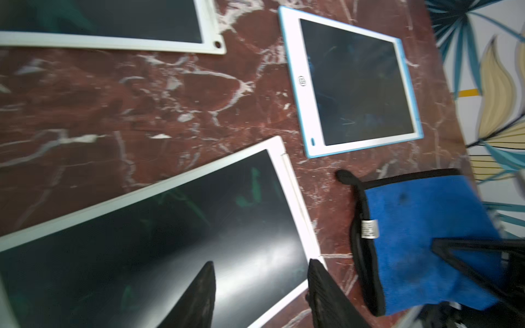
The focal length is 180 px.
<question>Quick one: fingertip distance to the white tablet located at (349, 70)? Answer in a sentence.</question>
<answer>The gap is 29.6 cm.</answer>
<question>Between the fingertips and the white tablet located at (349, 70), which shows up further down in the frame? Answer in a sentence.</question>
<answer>The fingertips are further down in the frame.</answer>
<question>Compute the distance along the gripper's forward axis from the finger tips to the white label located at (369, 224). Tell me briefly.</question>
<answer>11.1 cm more.</answer>
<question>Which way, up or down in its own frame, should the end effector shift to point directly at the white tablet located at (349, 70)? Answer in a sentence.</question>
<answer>Go up.</answer>
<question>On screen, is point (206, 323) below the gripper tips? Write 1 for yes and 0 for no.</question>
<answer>1.</answer>
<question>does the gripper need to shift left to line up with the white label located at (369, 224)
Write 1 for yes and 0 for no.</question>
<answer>0</answer>
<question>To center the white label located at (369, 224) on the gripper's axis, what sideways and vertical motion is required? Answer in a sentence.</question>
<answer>Shift 13.5 cm right and 8.1 cm down.</answer>
